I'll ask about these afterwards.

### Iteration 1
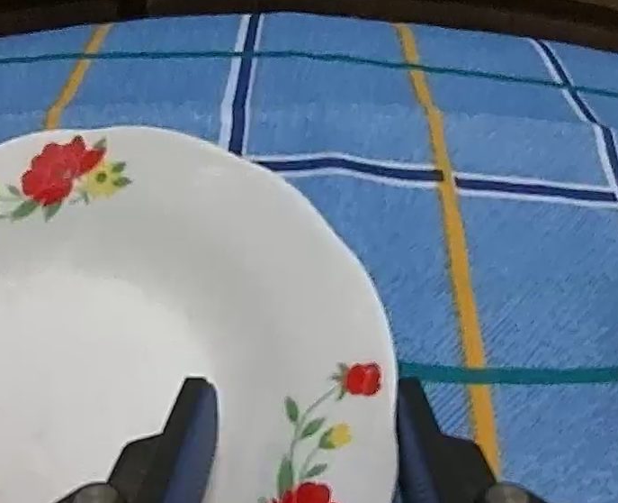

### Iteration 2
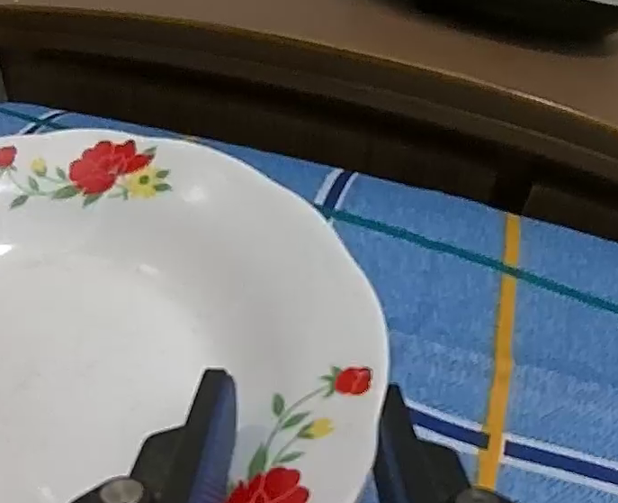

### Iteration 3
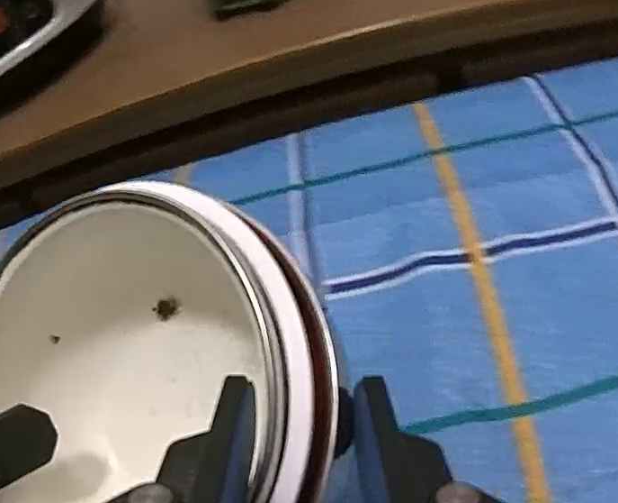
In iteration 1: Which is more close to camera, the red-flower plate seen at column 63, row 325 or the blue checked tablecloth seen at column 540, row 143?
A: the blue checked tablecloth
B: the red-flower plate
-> B
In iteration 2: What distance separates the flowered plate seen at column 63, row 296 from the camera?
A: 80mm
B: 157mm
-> B
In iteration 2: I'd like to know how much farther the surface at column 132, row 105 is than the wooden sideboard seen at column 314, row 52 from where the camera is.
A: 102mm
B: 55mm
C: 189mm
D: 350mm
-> B
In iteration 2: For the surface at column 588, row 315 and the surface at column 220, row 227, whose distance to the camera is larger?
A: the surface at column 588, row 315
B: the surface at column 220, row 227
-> A
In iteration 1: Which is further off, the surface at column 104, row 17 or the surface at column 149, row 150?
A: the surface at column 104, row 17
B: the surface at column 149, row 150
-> A
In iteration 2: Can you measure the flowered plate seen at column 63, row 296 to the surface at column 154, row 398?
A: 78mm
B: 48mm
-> B
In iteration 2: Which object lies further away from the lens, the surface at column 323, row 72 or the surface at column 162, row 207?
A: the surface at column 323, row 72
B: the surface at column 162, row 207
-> A
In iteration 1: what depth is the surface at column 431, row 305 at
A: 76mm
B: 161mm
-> B
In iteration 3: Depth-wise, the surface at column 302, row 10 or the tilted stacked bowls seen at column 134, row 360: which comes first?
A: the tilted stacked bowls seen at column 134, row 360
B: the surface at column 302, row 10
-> A
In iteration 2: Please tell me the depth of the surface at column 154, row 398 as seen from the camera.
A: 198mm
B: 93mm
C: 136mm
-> C
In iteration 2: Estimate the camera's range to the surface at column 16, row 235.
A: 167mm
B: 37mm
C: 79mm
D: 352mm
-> A
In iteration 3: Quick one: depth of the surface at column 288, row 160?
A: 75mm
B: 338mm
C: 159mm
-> B
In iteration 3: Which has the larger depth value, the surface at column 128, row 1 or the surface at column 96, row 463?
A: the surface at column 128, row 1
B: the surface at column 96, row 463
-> A
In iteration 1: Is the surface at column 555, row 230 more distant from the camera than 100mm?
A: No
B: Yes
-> B
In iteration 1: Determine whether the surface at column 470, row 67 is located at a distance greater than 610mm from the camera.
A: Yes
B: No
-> B
